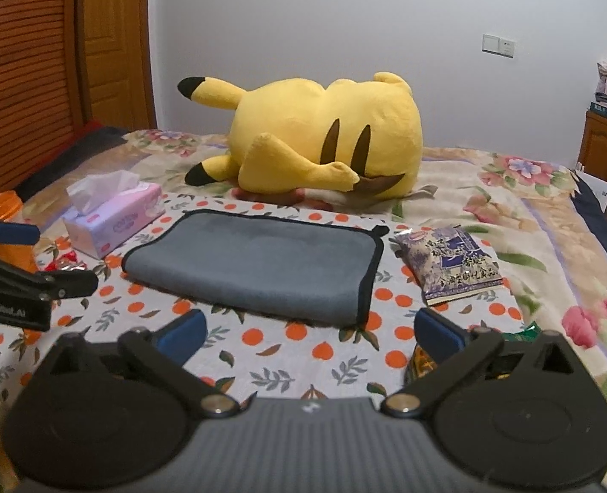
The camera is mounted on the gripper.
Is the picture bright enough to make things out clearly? Yes, the room is evenly lit and most things are easy to make out.
How far into the scene is the spot at pixel <162, 455>, counting from the camera in mm? 40 millimetres
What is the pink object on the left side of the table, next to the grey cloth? A box of tissues
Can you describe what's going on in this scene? A robot gripper faces a table covered with a white cloth patterned with orange dots and leaves, holding a grey cloth with black edging, a tissue box and a snack packet. Behind it is a bed with a floral cover, where a big yellow plush toy lies on its side. A plain pale wall and a wooden door are in the background.
